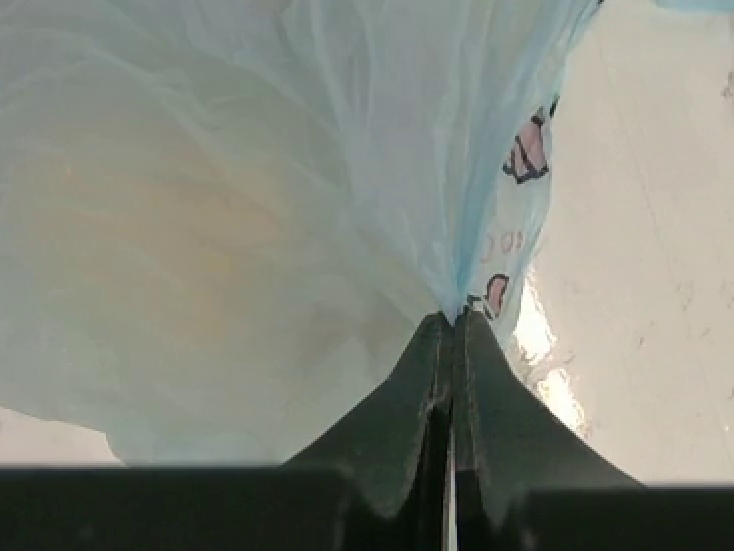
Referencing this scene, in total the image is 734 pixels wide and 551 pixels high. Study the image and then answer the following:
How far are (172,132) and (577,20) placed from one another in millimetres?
176

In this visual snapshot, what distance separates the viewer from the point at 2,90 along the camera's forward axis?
303 millimetres

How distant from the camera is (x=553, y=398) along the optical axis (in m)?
0.366

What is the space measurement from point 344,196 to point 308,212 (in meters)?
0.016

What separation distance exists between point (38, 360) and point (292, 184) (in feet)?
0.392

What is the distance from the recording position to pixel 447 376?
11.1cm

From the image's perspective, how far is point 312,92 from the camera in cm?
31.5

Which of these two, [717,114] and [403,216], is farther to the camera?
[717,114]

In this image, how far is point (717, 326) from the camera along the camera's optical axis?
37.3cm

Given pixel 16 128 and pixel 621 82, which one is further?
pixel 621 82

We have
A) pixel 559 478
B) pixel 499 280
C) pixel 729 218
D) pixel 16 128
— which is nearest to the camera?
pixel 559 478

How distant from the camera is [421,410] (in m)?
0.096

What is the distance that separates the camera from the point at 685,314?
14.52 inches

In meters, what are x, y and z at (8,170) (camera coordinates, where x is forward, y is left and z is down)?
(0.308, 0.134, -0.040)

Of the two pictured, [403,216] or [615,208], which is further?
[615,208]

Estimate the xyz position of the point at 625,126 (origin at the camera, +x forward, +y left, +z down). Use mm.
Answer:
(345, -118, -68)

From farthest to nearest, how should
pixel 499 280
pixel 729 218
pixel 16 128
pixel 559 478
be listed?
pixel 729 218, pixel 499 280, pixel 16 128, pixel 559 478

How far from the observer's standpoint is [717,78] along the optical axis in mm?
348

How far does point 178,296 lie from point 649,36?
234 millimetres

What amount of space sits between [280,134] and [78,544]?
29.2 cm

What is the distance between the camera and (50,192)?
0.312m

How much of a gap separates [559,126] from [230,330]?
0.167 metres

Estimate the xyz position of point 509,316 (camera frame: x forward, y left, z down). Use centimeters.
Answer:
(34.8, -6.4, 1.8)
